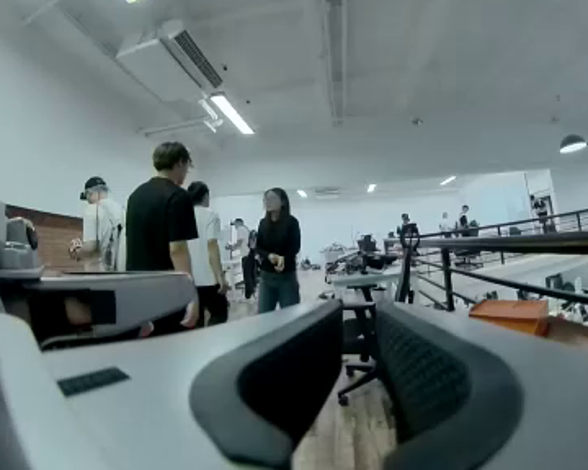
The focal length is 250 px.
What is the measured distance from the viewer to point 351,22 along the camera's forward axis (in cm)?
194.4

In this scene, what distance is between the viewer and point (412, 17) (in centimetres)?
173.1

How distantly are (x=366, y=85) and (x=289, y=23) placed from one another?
1571 mm

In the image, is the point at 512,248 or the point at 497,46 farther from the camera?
the point at 497,46

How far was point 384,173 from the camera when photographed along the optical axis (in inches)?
163.73

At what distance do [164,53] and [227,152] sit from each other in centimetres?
294.0

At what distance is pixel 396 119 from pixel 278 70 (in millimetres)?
2380

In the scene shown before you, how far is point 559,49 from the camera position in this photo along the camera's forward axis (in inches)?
54.12

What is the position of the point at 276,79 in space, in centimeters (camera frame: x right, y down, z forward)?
(-33.5, -205.1, 296.4)

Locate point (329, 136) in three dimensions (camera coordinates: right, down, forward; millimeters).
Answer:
(581, -1792, 4232)

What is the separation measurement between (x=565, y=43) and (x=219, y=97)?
14.771ft

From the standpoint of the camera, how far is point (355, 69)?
272.3 centimetres

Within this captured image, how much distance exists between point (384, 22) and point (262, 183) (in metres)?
3.374

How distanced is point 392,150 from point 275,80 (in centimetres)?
241.6

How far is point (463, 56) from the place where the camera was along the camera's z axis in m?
2.113

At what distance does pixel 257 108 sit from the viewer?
3745 mm

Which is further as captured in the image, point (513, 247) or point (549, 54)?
point (549, 54)

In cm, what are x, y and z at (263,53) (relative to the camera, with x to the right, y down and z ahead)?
(-47.7, -206.3, 246.0)

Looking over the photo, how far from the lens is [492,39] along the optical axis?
169.5cm

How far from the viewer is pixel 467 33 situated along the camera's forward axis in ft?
5.685
